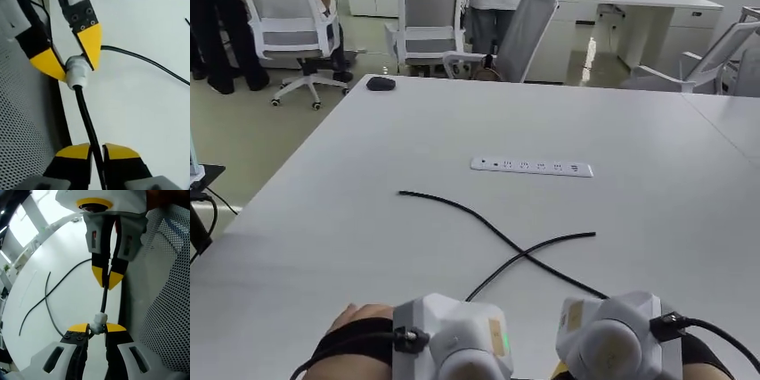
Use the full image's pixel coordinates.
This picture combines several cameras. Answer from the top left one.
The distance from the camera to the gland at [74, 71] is 12 cm.
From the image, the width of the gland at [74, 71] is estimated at 2 cm.
